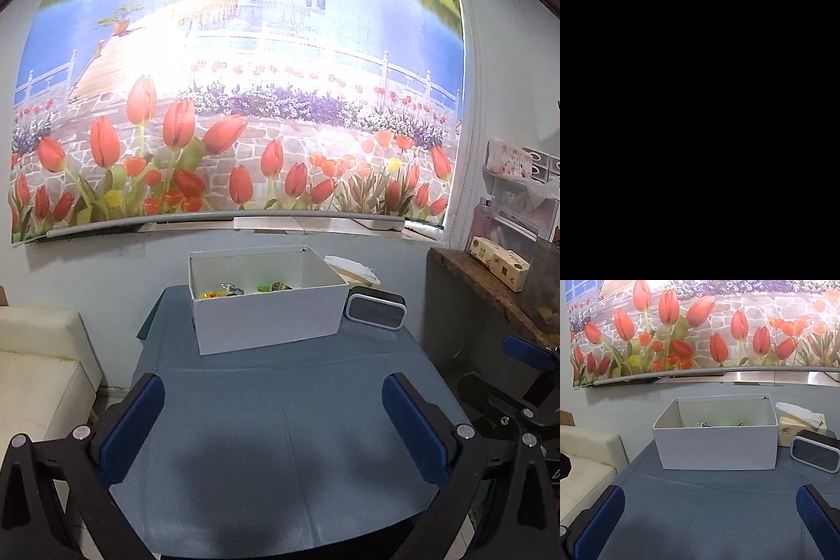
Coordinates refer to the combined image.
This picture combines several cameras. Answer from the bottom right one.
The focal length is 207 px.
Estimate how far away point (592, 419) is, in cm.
104.8
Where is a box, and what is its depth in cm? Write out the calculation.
Position in the image: (717, 450)
Edge pixels: (653, 433), (777, 431)
Apparent size = √((777 - 653)² + (433 - 431)²) = 124 px
Actual size ≈ 28.3 cm
Depth = focal length × actual size / apparent size = 207 × 28.3 / 124 = 47.2 cm
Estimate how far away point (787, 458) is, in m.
0.506
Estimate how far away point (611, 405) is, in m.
0.946
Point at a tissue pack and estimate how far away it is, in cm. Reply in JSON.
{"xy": [802, 427], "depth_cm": 50.1}
